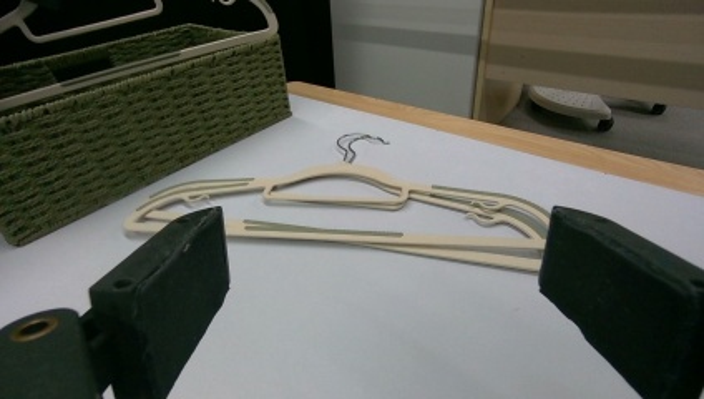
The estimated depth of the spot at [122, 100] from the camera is 39 centimetres.
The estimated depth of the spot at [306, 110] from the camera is 59 centimetres.
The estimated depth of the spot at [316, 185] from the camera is 41 centimetres.
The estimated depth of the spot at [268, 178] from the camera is 42 centimetres.
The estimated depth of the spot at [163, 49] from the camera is 62 centimetres.
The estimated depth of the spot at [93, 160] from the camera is 38 centimetres.
